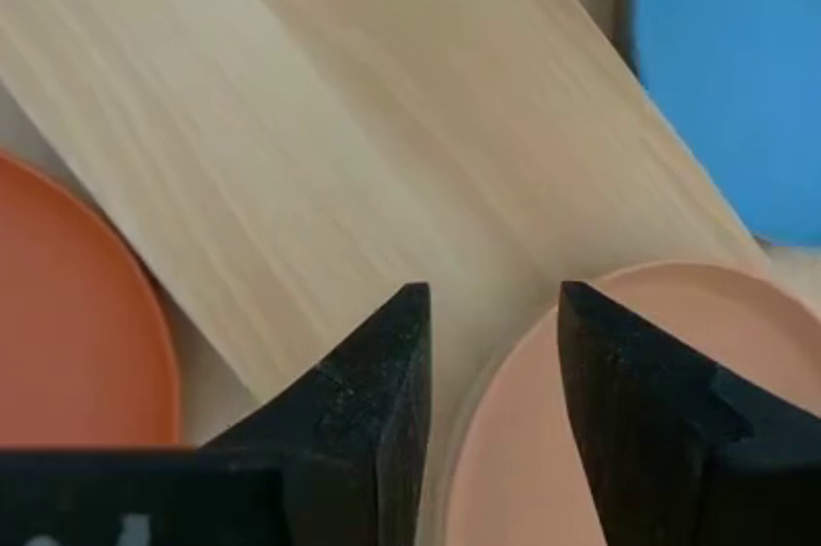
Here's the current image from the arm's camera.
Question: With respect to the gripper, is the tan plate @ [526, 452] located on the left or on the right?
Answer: Right.

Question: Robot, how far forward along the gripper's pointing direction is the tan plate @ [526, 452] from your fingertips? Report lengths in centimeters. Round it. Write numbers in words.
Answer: Ten centimetres.

